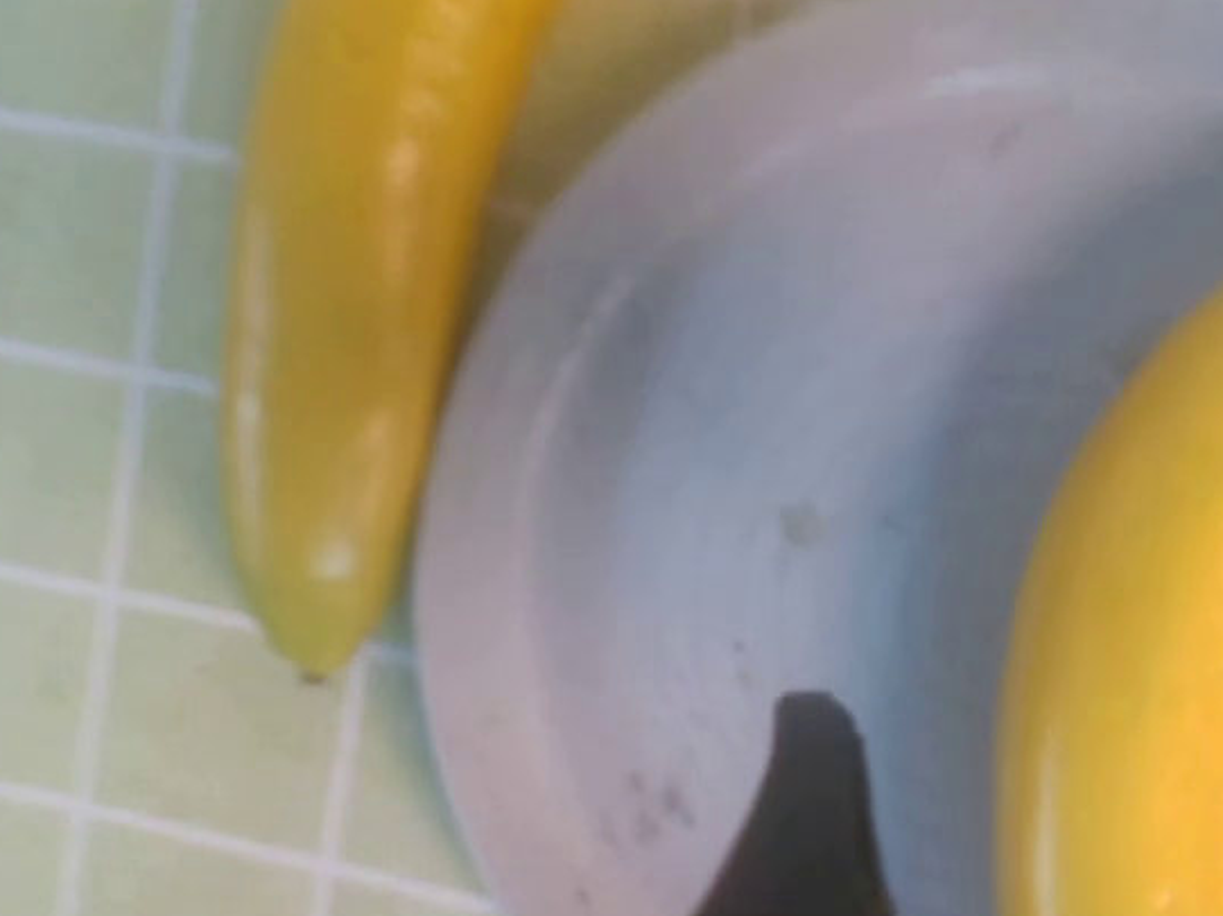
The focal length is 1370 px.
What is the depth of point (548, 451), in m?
0.23
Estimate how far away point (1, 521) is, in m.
0.26
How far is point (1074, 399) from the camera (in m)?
0.22
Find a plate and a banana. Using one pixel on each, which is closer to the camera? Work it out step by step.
Plate: pixel (787, 374), depth ≈ 22.4 cm
Banana: pixel (396, 68), depth ≈ 19.4 cm
Compare the depths: 19.4 < 22.4
Closer: banana
